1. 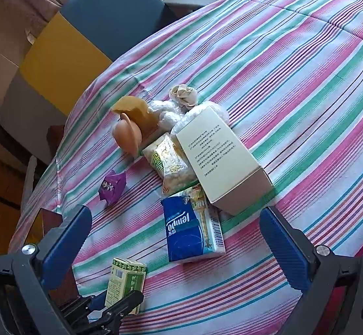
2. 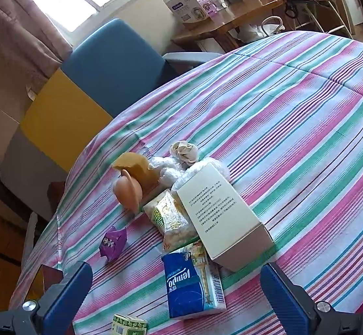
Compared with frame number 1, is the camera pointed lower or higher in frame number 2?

Higher.

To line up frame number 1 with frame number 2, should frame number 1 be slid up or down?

Down.

